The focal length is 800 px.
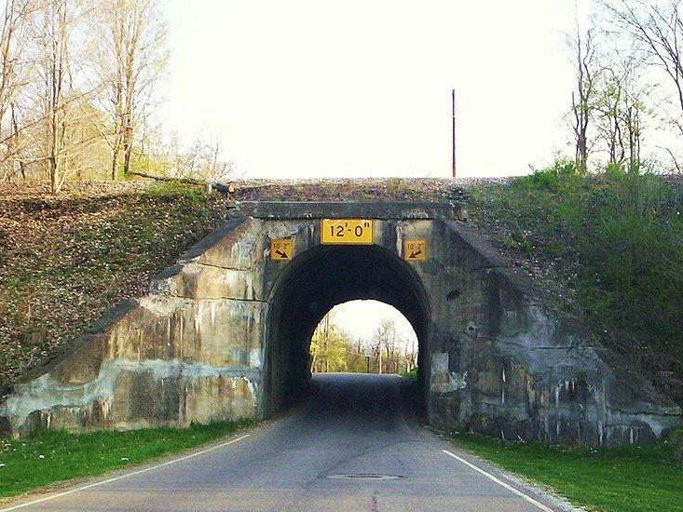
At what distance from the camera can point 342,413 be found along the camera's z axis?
2598 centimetres

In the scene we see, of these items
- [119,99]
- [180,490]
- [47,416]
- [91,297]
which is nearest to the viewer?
[180,490]

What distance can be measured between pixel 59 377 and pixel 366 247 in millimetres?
9507

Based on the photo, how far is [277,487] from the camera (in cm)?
1147

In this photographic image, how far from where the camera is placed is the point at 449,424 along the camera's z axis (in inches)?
818

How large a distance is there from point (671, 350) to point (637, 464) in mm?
4640

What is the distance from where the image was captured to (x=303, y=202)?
22.7 meters

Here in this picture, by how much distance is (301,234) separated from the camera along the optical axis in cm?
2251

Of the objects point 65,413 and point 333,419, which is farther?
point 333,419

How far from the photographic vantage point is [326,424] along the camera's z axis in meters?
22.7

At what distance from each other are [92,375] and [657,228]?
15582 mm

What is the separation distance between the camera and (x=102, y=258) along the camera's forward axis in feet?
78.9

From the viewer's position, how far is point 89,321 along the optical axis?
822 inches

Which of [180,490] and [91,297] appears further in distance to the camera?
[91,297]

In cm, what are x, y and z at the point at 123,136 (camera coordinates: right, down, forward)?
(-1038, -570, 3781)

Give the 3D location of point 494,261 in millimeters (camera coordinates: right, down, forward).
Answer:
(4010, 135, 20927)

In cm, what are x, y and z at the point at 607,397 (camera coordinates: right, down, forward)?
(606, 322, 1822)

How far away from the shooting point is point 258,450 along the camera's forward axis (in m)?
16.8

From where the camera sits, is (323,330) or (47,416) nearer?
(47,416)

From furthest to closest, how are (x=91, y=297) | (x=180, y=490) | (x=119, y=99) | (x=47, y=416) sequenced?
(x=119, y=99) → (x=91, y=297) → (x=47, y=416) → (x=180, y=490)

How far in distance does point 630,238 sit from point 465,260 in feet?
15.2

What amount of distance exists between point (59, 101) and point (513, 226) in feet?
61.3

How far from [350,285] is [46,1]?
599 inches
